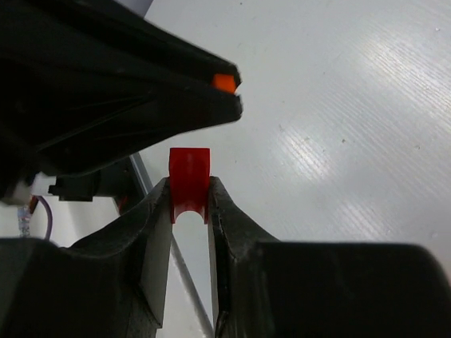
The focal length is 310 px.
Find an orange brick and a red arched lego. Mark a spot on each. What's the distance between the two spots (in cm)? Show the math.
Orange brick: pixel (223, 81), depth: about 12.5 cm
Red arched lego: pixel (189, 179), depth: about 12.6 cm
Difference in the image plane: about 4.1 cm
Depth difference = 12.6 - 12.5 = 0.1 cm
Total distance = sqrt(difference in the image plane^2 + depth difference^2) = sqrt(4.1^2 + 0.1^2) = 4.1 cm
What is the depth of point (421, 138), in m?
0.264
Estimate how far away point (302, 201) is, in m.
0.336
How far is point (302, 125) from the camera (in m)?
0.349
